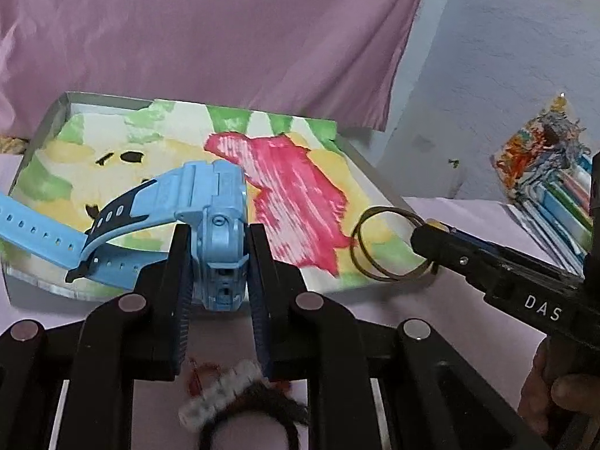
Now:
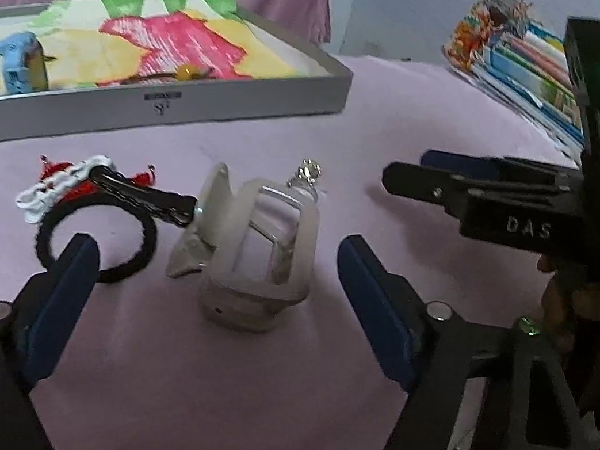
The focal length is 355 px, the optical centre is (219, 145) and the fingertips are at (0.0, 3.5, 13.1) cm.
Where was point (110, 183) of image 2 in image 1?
[261, 392]
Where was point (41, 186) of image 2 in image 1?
[200, 399]
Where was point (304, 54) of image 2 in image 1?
[392, 206]
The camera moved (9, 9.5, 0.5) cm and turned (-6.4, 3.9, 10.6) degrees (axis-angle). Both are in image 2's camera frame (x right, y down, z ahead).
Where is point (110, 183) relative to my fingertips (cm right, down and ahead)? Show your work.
In image 1: (261, 392)
Lens distortion: too large to triangulate
Estimated depth: about 16.6 cm
Right of the camera: about -5.3 cm
Down from the camera: about 1.9 cm
From the fingertips = (right, down, depth) - fingertips = (-5.3, 1.9, 16.6) - (0.0, 3.5, 13.1) = (-5.3, -1.6, 3.5) cm
Between the fingers? no
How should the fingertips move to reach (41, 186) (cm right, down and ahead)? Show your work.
In image 1: (200, 399)
Lens distortion: too large to triangulate
Estimated depth: about 15.7 cm
Right of the camera: about -8.7 cm
Down from the camera: about 2.0 cm
From the fingertips = (right, down, depth) - fingertips = (-8.7, 2.0, 15.7) - (0.0, 3.5, 13.1) = (-8.7, -1.5, 2.6) cm
Between the fingers? no
